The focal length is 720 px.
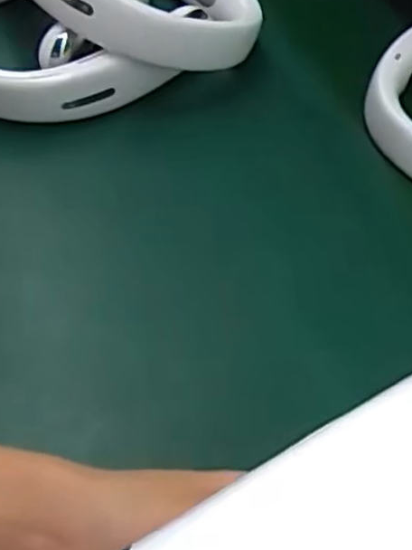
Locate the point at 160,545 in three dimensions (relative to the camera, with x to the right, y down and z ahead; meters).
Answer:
(-0.009, 0.055, 0.161)

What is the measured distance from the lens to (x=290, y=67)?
0.638 meters

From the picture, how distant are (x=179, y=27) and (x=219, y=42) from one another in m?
0.036

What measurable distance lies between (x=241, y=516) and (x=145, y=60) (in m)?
0.420

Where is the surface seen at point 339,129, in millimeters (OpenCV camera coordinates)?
(117, -128, 611)

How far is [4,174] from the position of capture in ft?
1.663

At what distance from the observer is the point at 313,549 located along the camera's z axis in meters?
0.160

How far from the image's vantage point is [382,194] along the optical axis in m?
0.587

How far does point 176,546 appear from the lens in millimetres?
161

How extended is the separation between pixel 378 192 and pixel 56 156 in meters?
0.262

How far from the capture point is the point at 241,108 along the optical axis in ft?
1.926

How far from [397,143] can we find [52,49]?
28.5 cm

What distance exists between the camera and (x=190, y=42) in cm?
51.1

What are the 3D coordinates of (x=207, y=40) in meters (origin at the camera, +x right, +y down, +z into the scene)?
(0.001, -0.175, 0.513)

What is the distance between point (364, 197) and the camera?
58.5 centimetres

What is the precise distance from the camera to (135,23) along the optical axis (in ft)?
1.638
